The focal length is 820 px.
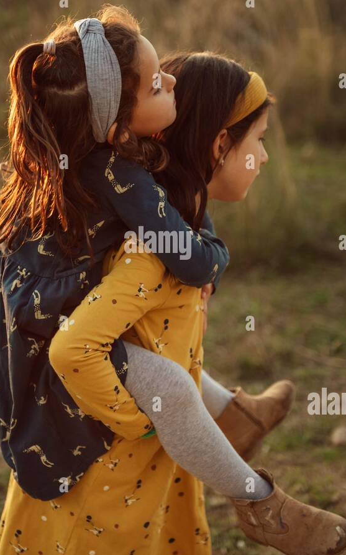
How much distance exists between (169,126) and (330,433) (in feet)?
5.56

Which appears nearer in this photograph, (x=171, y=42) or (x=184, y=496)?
(x=184, y=496)

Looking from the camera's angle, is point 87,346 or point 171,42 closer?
point 87,346

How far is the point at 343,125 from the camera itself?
232 inches

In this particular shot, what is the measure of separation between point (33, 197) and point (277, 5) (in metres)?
5.43

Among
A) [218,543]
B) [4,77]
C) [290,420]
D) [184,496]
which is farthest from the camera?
[4,77]

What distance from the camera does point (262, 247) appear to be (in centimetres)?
417

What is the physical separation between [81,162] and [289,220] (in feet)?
9.34

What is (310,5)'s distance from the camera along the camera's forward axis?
602 cm

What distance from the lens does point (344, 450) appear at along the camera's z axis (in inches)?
112

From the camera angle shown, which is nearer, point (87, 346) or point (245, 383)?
point (87, 346)

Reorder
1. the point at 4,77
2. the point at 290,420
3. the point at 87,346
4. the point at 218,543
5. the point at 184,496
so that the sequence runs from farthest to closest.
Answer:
the point at 4,77 > the point at 290,420 > the point at 218,543 > the point at 184,496 > the point at 87,346

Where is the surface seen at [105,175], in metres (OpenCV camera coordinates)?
(-0.12, -0.18, 1.43)

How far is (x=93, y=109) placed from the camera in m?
1.39

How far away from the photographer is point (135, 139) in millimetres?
1455

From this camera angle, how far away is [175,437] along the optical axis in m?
1.49

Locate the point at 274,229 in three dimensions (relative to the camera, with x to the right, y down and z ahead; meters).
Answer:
(0.52, -0.25, 4.17)

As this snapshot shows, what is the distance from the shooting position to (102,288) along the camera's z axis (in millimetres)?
1409

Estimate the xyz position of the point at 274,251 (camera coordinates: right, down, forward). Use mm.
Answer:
(519, -133, 4193)

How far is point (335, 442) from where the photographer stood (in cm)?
289

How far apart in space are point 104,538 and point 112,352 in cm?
39

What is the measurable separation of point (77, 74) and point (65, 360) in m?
0.49

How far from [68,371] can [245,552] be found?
1.29 m
